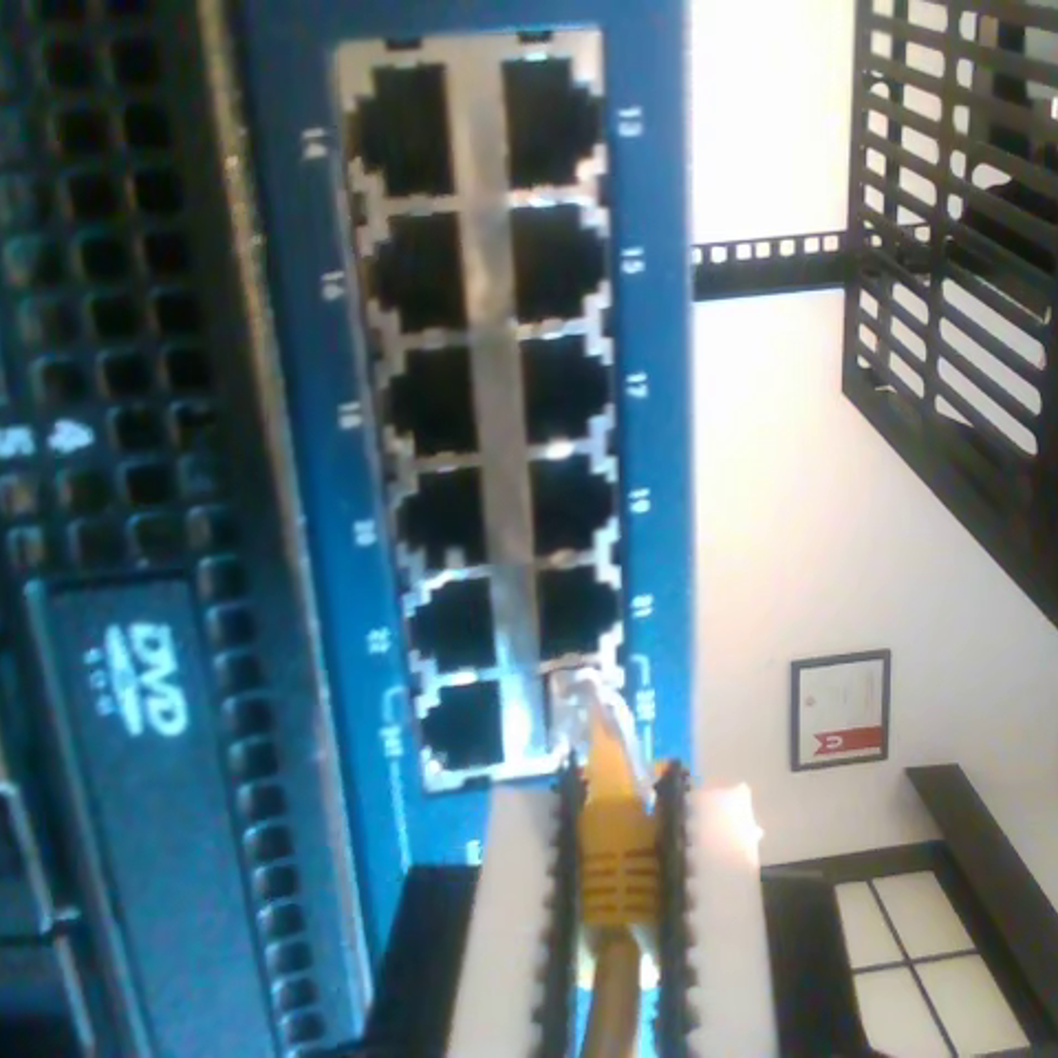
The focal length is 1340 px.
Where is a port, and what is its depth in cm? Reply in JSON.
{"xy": [558, 254], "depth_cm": 14.0}
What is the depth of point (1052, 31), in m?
0.369
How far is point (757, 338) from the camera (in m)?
2.746
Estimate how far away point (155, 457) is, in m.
0.130
